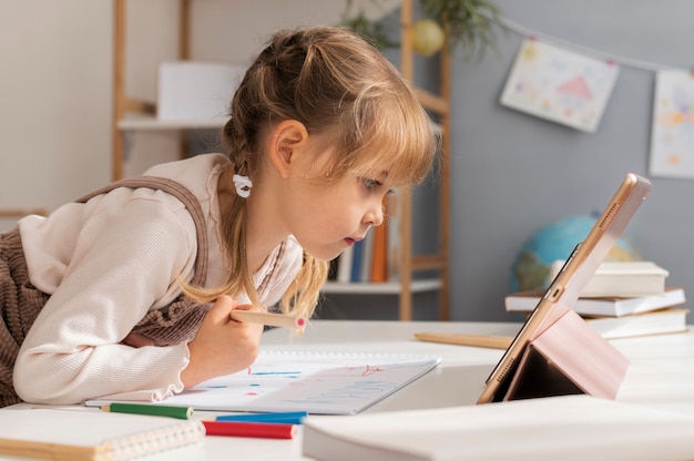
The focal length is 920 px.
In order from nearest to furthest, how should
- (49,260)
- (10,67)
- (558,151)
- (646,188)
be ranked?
(646,188) < (49,260) < (10,67) < (558,151)

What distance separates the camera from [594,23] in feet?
9.10

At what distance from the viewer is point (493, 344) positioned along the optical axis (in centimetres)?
107

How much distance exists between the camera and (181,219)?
2.83 ft

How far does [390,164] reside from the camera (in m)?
0.89

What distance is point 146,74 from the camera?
2.76 metres

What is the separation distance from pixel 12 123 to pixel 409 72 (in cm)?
105

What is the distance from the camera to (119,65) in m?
2.55

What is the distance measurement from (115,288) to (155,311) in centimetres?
10

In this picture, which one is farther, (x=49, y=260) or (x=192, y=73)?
(x=192, y=73)

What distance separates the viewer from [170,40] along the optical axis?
286 centimetres

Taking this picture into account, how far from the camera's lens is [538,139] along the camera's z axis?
2.80 meters

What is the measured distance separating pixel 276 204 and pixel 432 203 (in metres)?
1.99

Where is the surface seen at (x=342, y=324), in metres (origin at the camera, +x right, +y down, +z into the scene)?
(-0.01, 0.14, 1.35)

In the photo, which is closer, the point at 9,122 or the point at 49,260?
the point at 49,260

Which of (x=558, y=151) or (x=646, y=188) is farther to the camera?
(x=558, y=151)

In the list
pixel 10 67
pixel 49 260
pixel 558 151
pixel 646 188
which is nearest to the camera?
pixel 646 188

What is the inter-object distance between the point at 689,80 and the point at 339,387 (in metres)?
2.22

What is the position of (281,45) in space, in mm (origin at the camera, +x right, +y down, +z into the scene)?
(-70, -196, 974)

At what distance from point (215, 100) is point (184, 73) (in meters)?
0.21

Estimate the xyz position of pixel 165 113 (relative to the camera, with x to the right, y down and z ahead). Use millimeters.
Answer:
(-502, -324, 2539)

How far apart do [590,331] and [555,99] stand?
2067 mm

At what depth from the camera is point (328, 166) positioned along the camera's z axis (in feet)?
2.93
